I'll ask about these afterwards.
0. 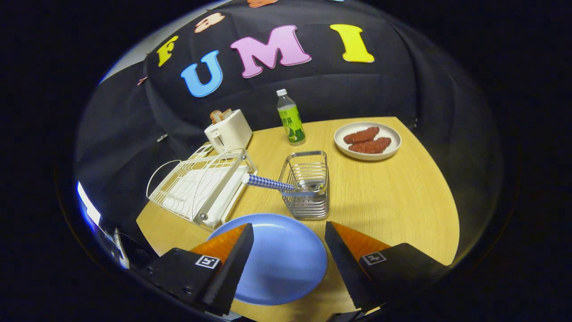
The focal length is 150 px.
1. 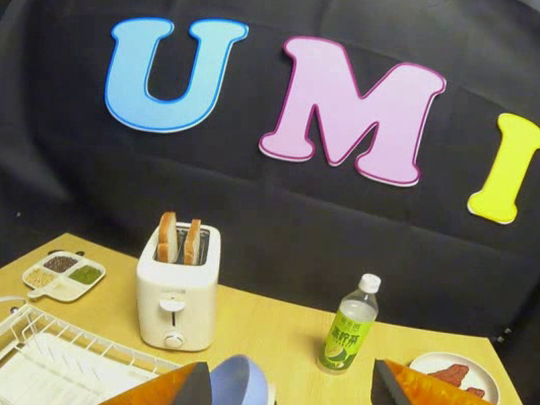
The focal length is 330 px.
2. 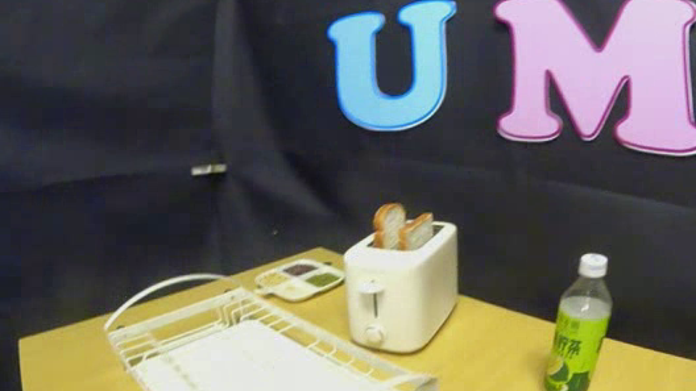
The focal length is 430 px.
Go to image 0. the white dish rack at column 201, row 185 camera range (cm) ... 44.6
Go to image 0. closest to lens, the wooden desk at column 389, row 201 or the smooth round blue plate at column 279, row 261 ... smooth round blue plate
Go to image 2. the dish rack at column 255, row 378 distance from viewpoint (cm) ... 52.7
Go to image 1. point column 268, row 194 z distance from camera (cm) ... 69.0
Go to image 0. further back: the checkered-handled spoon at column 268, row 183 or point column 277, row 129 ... point column 277, row 129
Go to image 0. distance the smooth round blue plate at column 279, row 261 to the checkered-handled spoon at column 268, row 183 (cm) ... 14.5
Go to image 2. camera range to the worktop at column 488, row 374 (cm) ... 49.2
